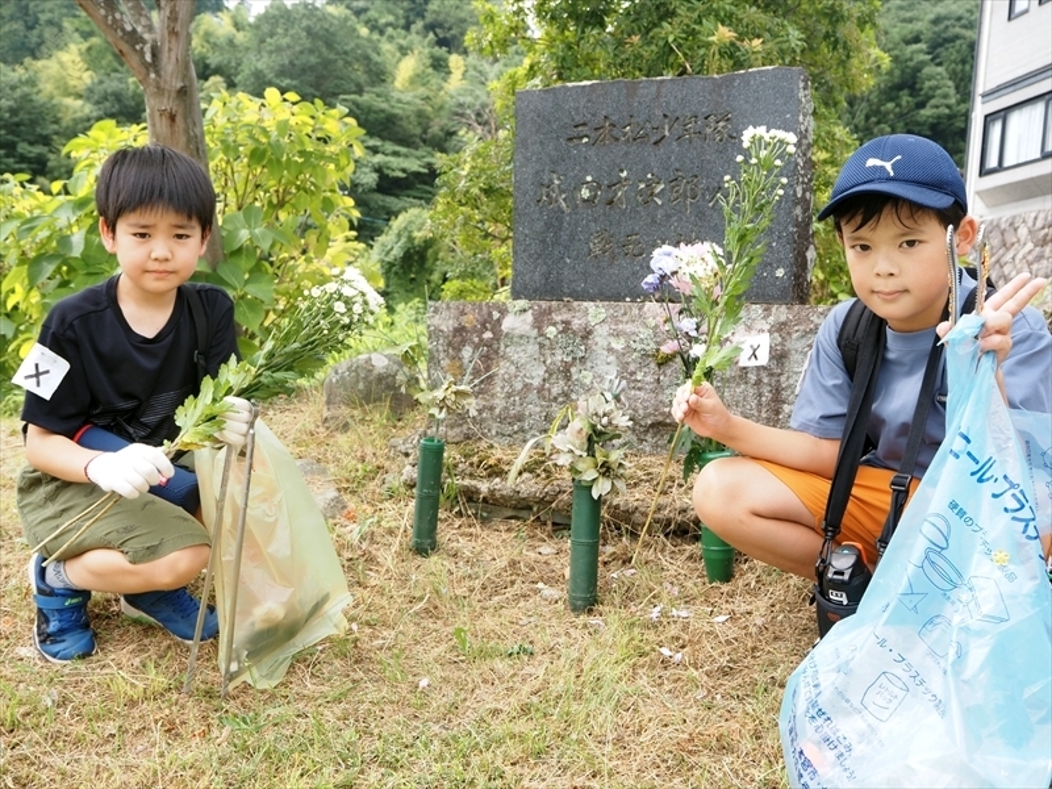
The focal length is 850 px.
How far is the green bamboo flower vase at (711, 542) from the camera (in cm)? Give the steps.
Edge pixels: (715, 451), (717, 582)
Real size ~ 36.0 cm
Apparent size = sqrt((717 - 715)**2 + (582 - 451)**2) = 131 px
Distance from the camera = focal length * real size / apparent size = 850 * 36.0 / 131 = 233.6 cm
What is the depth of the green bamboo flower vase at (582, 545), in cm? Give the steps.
Edge pixels: (587, 483), (581, 612)
Real size ~ 32.8 cm
Apparent size = sqrt((587 - 581)**2 + (612 - 483)**2) = 129 px
Distance from the camera = focal length * real size / apparent size = 850 * 32.8 / 129 = 216.1 cm
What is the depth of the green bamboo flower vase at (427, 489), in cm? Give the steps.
Edge pixels: (432, 436), (422, 554)
Real size ~ 34.7 cm
Apparent size = sqrt((432 - 422)**2 + (554 - 436)**2) = 118 px
Distance from the camera = focal length * real size / apparent size = 850 * 34.7 / 118 = 250.0 cm
